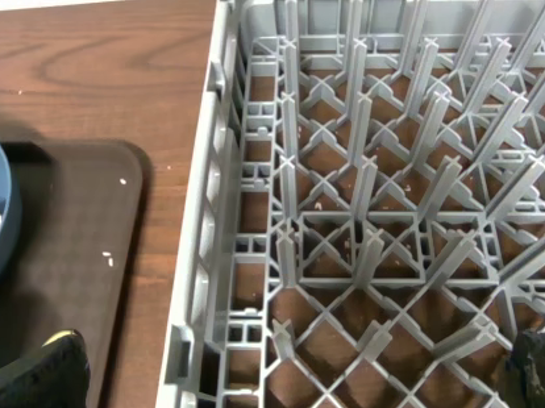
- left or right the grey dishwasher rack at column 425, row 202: right
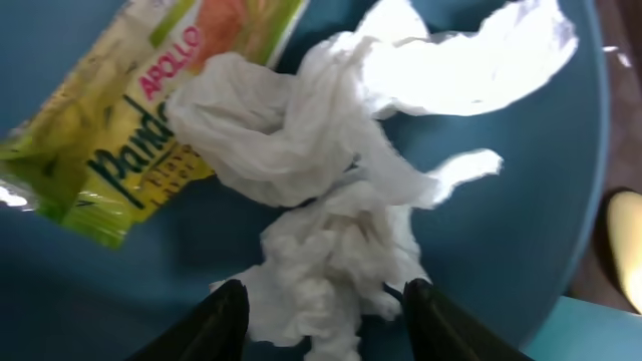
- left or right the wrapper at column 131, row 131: left
